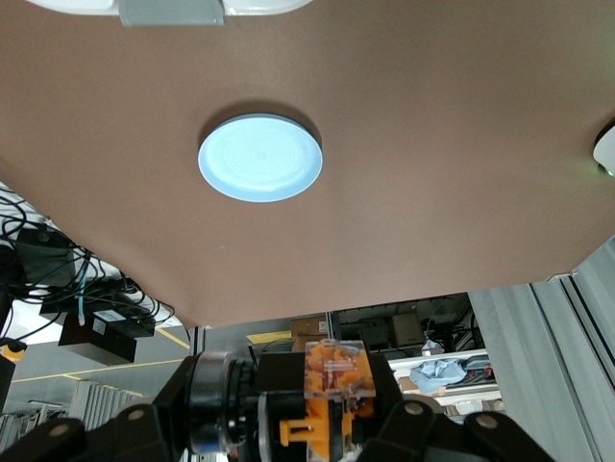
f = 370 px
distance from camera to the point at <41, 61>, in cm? 41.4 cm
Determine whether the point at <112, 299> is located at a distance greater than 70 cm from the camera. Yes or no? yes
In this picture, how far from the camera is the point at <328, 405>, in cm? 11.8 cm
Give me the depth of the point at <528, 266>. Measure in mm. 1014 mm
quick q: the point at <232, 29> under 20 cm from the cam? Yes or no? no
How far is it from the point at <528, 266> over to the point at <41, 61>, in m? 1.121 m
